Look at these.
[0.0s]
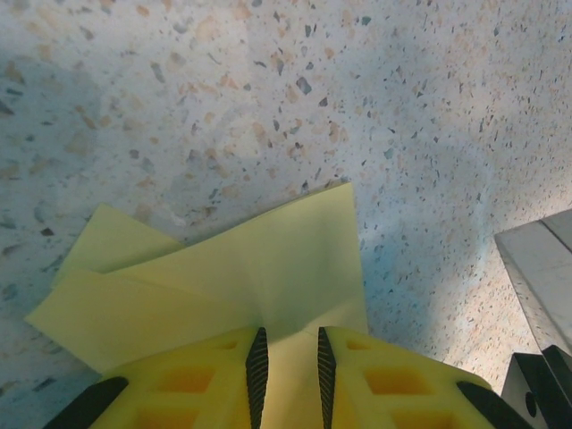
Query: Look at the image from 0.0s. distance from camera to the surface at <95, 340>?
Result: 2.7 in
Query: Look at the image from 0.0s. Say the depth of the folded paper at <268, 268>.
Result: 3.6 in
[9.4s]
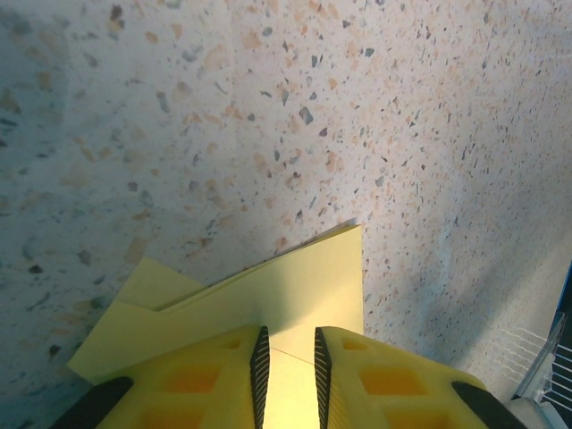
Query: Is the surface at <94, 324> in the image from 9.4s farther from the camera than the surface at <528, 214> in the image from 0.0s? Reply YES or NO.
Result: NO
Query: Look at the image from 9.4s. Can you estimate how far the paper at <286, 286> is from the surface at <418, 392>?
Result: 1.7 in
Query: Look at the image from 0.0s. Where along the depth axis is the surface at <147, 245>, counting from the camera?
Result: 2.8 in
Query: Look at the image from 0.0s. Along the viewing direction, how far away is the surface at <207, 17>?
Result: 2.7 in
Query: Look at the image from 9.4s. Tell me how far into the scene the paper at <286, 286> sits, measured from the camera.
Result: 3.7 in
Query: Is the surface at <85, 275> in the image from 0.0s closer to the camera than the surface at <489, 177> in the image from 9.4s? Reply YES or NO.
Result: YES
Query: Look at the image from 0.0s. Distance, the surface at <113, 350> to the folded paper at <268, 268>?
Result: 1.5 in
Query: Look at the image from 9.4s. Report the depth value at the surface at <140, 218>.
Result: 2.5 in
